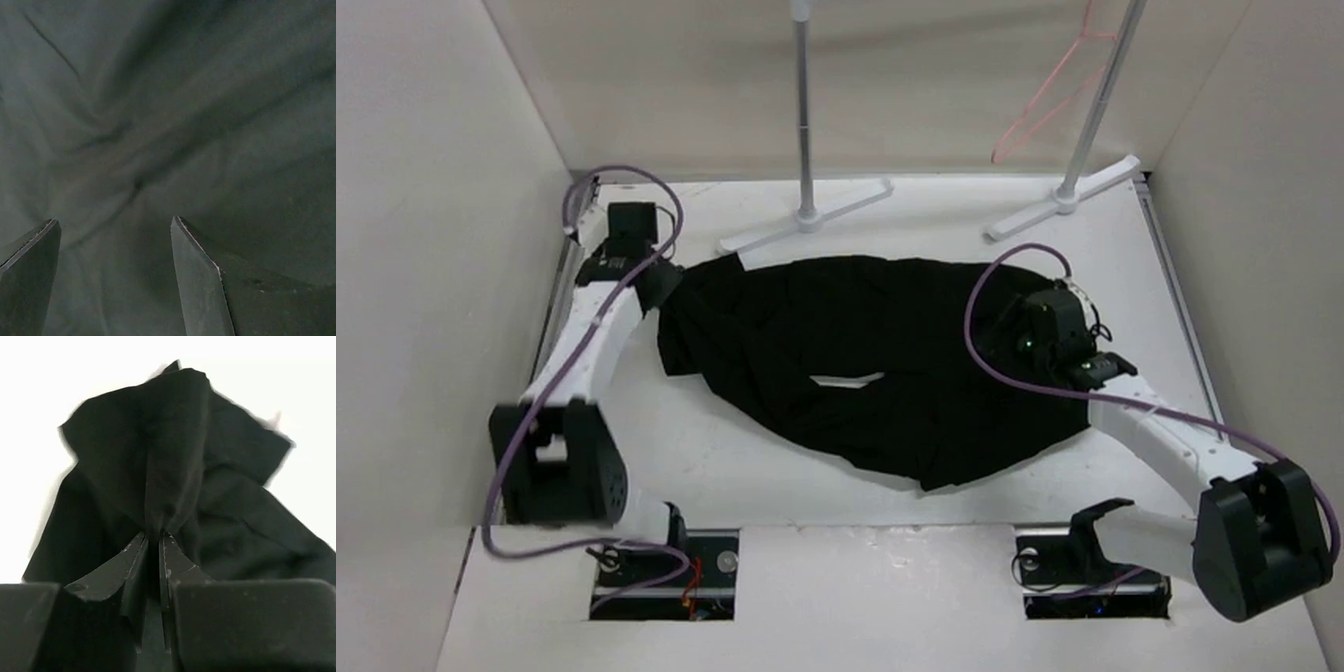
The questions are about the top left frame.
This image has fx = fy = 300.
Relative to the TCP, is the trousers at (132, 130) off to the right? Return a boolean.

true

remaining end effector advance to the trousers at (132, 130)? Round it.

4 inches more.

